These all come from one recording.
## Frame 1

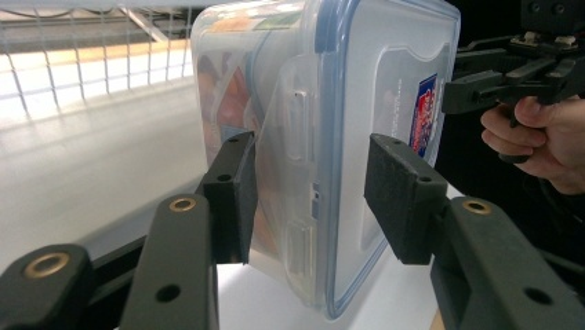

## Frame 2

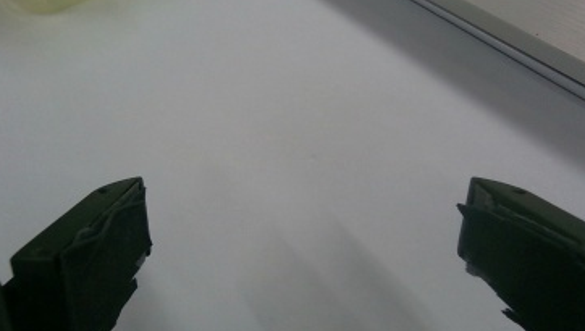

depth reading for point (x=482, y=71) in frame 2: 195 millimeters
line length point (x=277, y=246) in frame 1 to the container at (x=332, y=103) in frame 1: 90 millimeters
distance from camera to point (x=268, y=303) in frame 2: 129 millimeters
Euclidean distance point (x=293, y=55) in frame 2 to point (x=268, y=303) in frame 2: 134 millimeters
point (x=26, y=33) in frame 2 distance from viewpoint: 206 millimeters
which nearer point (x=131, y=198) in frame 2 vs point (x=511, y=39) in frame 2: Point (x=131, y=198) in frame 2
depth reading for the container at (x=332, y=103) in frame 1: 102 millimeters
